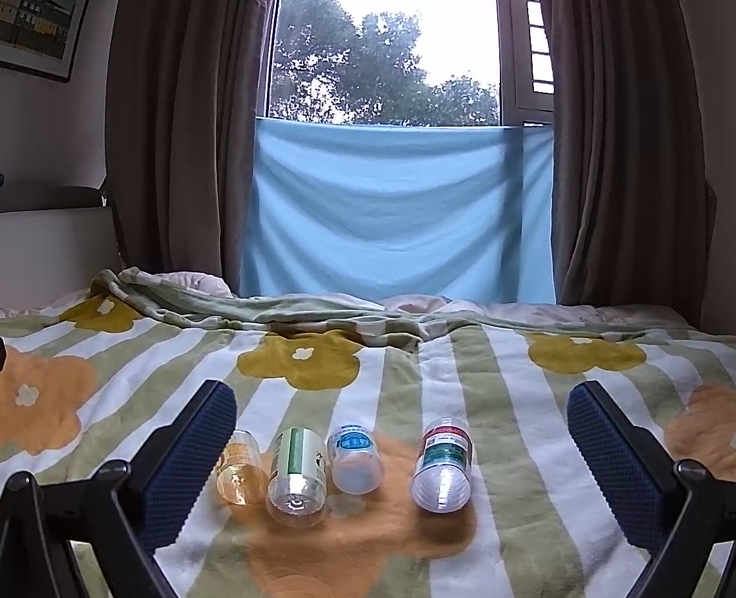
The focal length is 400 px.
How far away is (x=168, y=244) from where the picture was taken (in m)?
1.155

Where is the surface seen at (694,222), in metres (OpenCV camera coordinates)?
(1.029, -0.225, 0.921)

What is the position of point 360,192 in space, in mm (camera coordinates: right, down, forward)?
(-26, -343, 1254)

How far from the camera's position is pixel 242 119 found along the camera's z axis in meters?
1.119

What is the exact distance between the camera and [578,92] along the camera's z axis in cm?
95.8

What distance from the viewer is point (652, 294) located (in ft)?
3.538

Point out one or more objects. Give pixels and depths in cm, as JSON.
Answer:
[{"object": "blue-labelled cup", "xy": [357, 459], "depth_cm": 40.7}, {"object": "orange-tinted cup", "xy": [241, 468], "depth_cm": 42.0}, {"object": "flowered blanket", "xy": [527, 477], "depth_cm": 40.4}, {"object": "blue cloth", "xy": [399, 214], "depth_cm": 127.0}, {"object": "red-and-green-labelled cup", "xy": [444, 468], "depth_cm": 35.4}, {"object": "green-labelled cup", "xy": [299, 477], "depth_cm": 36.4}]

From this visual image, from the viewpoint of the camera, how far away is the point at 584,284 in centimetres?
110.1

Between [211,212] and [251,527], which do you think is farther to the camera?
[211,212]

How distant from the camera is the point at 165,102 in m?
1.078

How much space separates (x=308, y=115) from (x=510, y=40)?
76.9cm

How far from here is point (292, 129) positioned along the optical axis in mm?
1214

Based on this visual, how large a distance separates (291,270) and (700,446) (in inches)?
47.64

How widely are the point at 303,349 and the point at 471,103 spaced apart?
101.4 centimetres

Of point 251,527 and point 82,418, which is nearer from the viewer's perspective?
point 251,527

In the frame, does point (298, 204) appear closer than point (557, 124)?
No

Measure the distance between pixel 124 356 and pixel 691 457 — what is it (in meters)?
0.935

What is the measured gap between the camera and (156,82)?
1083 millimetres
